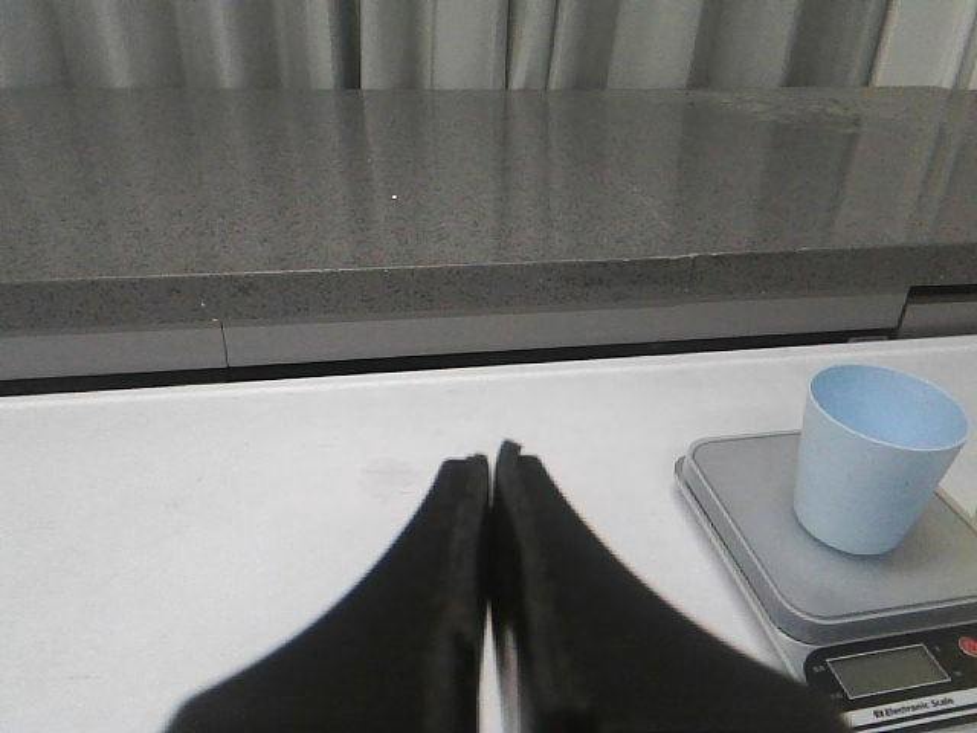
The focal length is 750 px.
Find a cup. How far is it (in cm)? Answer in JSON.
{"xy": [857, 480], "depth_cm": 37.6}
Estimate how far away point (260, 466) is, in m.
0.51
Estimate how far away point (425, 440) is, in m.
0.54
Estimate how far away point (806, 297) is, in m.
0.65
